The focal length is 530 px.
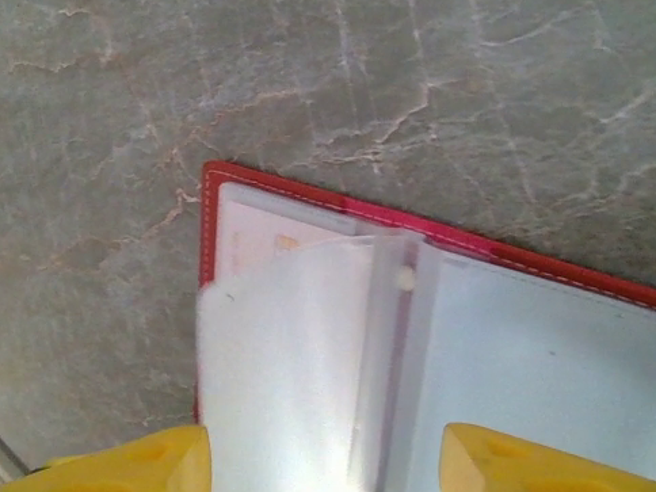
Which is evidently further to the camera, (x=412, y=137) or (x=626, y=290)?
(x=412, y=137)

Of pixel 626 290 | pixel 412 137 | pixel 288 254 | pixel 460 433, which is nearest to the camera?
pixel 460 433

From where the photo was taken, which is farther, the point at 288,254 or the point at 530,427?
the point at 288,254

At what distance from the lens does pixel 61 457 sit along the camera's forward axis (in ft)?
1.104

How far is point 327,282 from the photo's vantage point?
0.147 meters

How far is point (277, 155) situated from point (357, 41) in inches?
1.66

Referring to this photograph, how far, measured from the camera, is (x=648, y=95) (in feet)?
0.322

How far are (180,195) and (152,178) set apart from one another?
18 mm

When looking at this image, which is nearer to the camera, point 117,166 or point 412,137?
point 412,137

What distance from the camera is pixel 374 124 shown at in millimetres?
137

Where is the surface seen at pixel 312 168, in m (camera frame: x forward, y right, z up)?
(0.153, -0.005, 0.022)

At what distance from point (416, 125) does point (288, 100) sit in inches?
1.69

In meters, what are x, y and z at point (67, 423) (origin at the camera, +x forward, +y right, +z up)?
(0.317, -0.159, -0.108)

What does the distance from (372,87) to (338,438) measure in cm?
10.0

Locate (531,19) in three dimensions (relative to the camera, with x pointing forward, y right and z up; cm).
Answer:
(10.8, 4.1, 4.6)

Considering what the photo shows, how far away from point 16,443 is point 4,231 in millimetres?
180

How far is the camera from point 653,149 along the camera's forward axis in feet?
0.325

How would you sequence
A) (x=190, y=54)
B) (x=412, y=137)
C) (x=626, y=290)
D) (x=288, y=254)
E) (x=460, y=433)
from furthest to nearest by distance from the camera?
(x=190, y=54), (x=288, y=254), (x=412, y=137), (x=626, y=290), (x=460, y=433)

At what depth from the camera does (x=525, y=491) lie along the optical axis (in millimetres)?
69

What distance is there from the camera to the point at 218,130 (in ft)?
0.573

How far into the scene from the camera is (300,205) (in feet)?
0.503

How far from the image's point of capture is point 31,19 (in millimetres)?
240

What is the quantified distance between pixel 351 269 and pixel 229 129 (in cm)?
6.4
